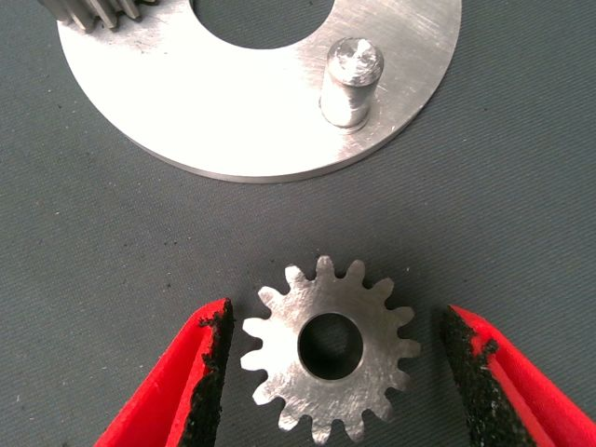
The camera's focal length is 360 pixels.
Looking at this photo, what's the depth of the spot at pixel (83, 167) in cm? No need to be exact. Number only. 11
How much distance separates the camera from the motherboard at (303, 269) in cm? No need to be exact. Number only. motherboard not visible
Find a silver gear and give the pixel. (328, 346)
